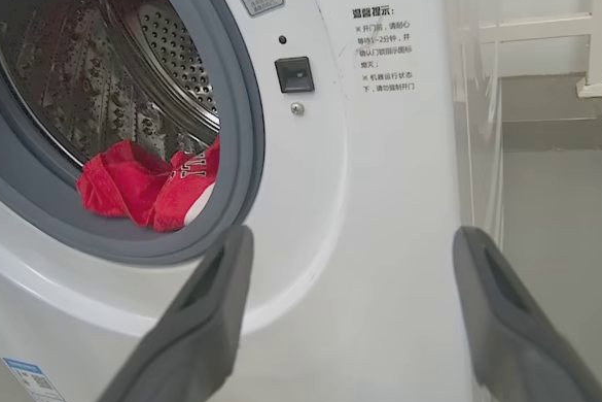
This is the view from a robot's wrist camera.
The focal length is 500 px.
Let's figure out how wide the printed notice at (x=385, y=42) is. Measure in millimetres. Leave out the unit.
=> 31
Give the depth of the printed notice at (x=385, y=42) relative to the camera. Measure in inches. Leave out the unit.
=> 9.9
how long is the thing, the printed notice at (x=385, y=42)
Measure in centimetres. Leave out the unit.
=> 4.4
